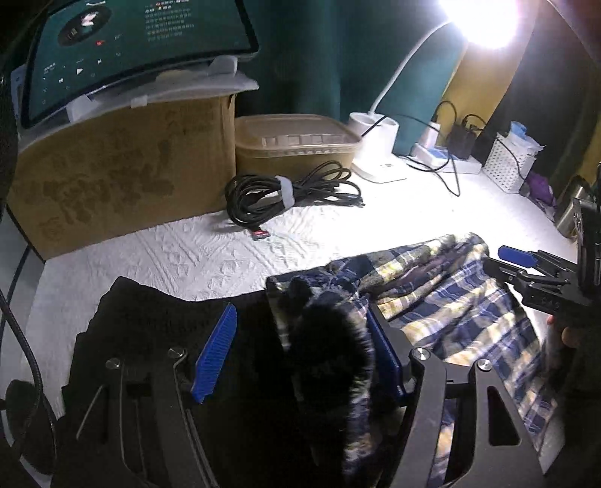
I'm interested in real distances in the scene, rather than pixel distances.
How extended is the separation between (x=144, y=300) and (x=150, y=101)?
138mm

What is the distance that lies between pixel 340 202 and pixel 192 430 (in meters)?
0.253

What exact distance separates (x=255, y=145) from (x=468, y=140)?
0.427 meters

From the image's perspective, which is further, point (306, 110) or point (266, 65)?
point (306, 110)

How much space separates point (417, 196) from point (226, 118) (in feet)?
0.904

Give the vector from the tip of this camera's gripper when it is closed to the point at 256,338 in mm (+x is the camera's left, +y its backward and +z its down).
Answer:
(27, -7, 20)

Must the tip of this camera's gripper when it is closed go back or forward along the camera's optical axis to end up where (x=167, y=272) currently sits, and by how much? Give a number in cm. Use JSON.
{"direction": "forward", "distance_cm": 4.7}

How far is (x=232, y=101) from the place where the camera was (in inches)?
5.99

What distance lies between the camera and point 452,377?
6.0cm

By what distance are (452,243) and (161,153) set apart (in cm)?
25.6

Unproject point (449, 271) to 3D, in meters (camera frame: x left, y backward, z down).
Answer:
(-0.122, -0.159, 0.016)

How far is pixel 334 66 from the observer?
0.232 m

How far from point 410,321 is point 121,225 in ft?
0.901

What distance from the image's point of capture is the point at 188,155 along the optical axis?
0.557 ft

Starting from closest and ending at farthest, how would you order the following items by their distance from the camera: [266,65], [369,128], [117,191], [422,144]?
[117,191] → [266,65] → [369,128] → [422,144]

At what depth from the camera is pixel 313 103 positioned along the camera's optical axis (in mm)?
280

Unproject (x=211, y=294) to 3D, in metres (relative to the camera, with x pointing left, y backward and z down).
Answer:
(0.070, -0.170, 0.034)

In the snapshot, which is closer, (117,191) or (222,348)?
(222,348)

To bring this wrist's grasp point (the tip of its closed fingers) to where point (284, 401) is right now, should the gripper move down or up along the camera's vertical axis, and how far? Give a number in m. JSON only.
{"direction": "down", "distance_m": 0.053}

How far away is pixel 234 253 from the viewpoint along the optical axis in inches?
7.76

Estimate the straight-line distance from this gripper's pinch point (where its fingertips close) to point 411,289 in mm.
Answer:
76

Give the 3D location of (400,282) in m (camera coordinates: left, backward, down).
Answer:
(-0.065, -0.138, 0.020)

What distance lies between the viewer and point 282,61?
0.723 feet

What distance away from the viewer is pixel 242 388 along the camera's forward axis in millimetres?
116

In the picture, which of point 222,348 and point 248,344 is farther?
point 248,344

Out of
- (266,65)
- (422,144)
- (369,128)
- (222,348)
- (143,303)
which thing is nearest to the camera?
(222,348)

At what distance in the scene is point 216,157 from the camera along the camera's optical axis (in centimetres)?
18.5
